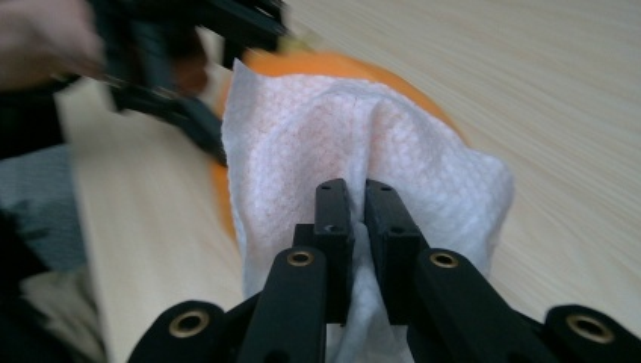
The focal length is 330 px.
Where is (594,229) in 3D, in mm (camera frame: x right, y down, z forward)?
(164, 29, 194)

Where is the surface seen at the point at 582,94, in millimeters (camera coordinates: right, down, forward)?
(219, -72, 272)

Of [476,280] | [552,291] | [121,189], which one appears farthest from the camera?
[121,189]

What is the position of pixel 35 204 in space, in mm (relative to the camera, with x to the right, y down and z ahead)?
(-1062, 88, 1218)

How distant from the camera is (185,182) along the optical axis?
0.852ft

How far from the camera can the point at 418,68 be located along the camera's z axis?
324mm

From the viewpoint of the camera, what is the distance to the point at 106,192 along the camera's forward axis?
0.857ft

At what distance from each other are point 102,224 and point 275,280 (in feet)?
0.77

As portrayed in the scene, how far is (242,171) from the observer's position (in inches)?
4.86

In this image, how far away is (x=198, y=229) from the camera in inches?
8.99

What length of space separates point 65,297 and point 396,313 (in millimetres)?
361

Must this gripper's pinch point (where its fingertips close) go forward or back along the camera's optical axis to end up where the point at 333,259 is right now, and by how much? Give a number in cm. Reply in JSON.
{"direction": "back", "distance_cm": 3.8}

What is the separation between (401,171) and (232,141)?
0.07 meters

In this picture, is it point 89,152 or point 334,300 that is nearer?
point 334,300

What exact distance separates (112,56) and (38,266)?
0.36m

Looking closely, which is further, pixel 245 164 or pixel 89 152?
pixel 89 152

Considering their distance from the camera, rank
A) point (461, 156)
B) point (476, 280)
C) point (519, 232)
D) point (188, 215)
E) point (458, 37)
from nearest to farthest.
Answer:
point (476, 280) → point (461, 156) → point (519, 232) → point (188, 215) → point (458, 37)

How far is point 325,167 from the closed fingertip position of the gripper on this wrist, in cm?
1.6

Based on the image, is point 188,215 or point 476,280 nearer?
point 476,280

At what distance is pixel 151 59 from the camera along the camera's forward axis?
0.16 m

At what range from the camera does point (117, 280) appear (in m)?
0.21

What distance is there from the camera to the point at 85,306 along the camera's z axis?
11.90 inches

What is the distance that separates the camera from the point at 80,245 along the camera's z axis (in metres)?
1.07

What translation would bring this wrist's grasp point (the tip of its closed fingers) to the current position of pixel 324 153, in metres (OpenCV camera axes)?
(-0.007, -0.017, 0.009)

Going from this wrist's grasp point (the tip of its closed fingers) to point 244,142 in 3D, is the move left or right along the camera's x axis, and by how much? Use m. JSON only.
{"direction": "left", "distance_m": 0.039}

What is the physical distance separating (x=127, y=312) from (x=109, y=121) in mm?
214

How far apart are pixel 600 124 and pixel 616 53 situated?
11.1 centimetres
